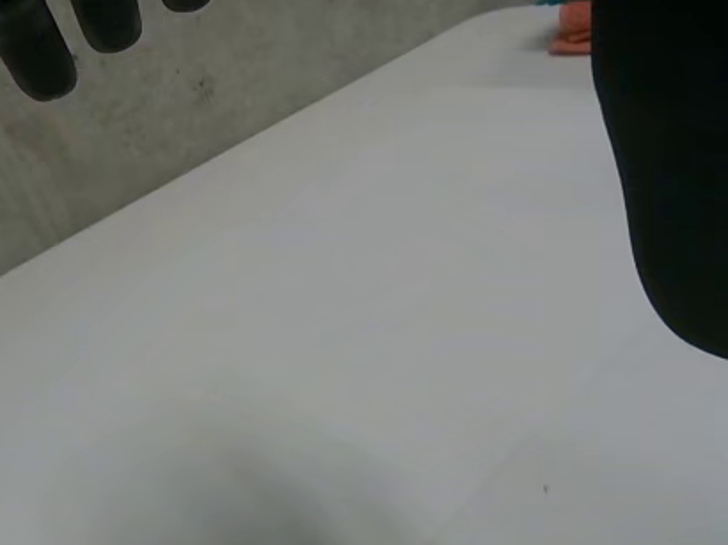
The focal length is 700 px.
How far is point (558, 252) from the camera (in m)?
0.368
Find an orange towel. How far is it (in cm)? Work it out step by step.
Location: (574, 34)
Endpoints: (569, 2), (569, 54)
Size in the image = 54 - 2 = 52 px
True size: about 5.0 cm
Distance from the camera = focal length * true size / size in the image = 700 * 5.0 / 52 = 67.3 cm
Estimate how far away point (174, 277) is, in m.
0.507
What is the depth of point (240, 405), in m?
0.344
